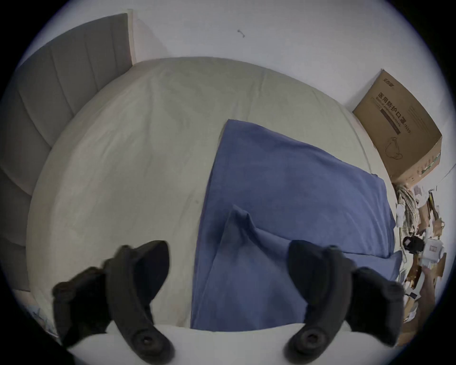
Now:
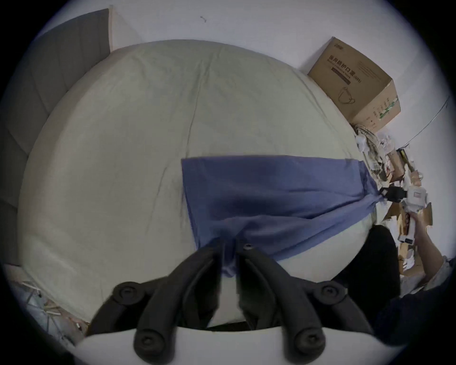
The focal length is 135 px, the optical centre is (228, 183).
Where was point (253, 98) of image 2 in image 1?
[307, 205]
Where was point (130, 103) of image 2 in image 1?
[118, 206]
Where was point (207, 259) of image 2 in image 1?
on the gripper
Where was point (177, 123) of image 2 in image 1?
[186, 281]
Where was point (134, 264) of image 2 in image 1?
out of view
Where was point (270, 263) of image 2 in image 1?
on the gripper
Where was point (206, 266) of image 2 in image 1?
on the gripper
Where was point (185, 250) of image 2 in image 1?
out of view
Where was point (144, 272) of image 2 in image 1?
out of view
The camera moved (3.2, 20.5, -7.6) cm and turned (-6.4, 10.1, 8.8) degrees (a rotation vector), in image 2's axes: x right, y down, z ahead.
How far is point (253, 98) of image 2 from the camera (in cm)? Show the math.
Same point in image 1: (307, 205)
Lens distortion: too large to triangulate
Depth by eye: about 29.1 cm
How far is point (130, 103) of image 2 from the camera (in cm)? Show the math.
Same point in image 1: (118, 206)
Lens distortion: too large to triangulate
Depth by eye: about 19.6 cm
